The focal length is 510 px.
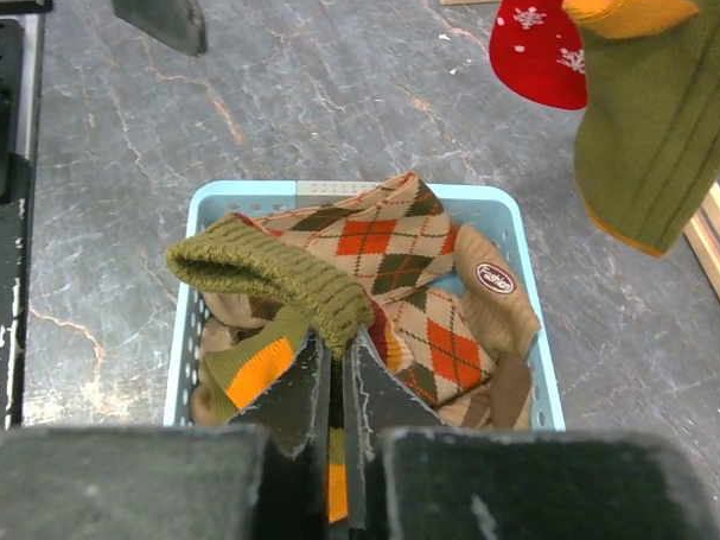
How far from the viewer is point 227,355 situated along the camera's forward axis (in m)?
0.278

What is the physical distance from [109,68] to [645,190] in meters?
0.446

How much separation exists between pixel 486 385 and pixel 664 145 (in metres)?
0.162

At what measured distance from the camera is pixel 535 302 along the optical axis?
0.307 meters

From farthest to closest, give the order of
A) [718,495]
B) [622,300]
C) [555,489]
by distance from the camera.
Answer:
1. [622,300]
2. [718,495]
3. [555,489]

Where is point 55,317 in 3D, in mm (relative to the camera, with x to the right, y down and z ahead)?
(-217, 34, 356)

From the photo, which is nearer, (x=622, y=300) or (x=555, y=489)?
(x=555, y=489)

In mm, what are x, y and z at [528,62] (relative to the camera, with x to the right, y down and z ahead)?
(93, -115, 288)

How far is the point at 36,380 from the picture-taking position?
1.104 ft

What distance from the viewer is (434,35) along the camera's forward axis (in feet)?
1.711

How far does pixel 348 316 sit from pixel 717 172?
20.6cm

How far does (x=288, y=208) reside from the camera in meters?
0.334

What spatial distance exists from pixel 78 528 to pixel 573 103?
12.87 inches

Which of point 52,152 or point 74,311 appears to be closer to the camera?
point 74,311

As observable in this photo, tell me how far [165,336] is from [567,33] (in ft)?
1.021

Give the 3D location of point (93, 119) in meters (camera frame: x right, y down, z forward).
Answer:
(-0.230, -0.130, 0.433)

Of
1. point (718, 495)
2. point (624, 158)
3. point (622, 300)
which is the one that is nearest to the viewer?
point (624, 158)

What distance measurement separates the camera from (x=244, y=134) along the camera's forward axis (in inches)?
17.42

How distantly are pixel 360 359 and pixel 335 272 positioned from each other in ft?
0.082

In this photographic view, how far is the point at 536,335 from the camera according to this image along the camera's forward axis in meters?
0.300

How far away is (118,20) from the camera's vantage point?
1.593 ft

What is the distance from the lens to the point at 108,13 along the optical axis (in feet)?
1.603
